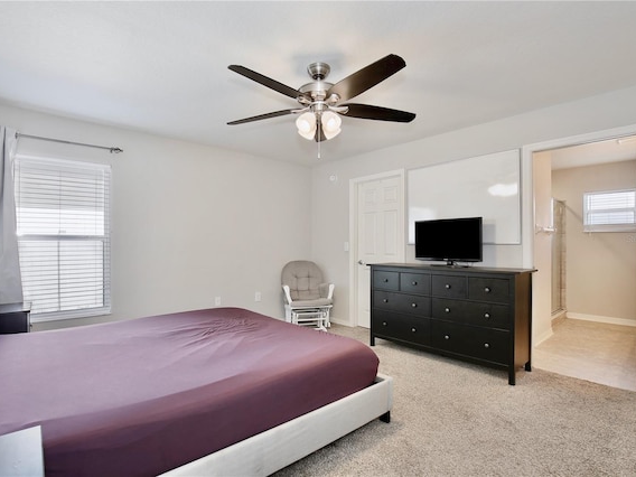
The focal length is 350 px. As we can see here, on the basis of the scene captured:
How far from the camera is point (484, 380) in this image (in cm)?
310

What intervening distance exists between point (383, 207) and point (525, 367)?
241cm

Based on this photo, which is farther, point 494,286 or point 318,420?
point 494,286

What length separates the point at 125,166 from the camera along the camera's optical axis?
380 cm

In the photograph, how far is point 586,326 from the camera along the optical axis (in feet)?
17.0

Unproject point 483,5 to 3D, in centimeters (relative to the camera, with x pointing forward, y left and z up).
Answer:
(186, -87, 124)

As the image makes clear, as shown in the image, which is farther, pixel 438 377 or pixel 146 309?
pixel 146 309

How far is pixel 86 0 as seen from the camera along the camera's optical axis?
176cm

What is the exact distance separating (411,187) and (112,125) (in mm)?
3504

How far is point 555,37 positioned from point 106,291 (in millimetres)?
4386

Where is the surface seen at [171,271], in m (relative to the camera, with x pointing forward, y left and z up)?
(4.11, 1.76, -0.40)

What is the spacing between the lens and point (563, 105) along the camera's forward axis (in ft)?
10.5

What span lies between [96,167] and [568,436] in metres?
4.62

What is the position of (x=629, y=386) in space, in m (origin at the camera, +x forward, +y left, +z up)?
(2.98, -2.61, -1.25)

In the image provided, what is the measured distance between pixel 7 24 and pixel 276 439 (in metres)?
2.73

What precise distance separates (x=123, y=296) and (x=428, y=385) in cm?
323

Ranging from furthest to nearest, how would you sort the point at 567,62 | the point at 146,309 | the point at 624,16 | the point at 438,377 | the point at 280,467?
the point at 146,309 > the point at 438,377 > the point at 567,62 > the point at 624,16 > the point at 280,467

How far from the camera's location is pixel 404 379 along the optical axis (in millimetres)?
3099

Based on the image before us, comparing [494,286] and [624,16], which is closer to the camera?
[624,16]

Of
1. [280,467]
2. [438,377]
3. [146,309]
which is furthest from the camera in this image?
[146,309]

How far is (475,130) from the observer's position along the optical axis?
380 cm

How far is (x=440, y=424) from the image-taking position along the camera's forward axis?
2.32 m

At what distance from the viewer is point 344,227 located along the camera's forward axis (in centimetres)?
515
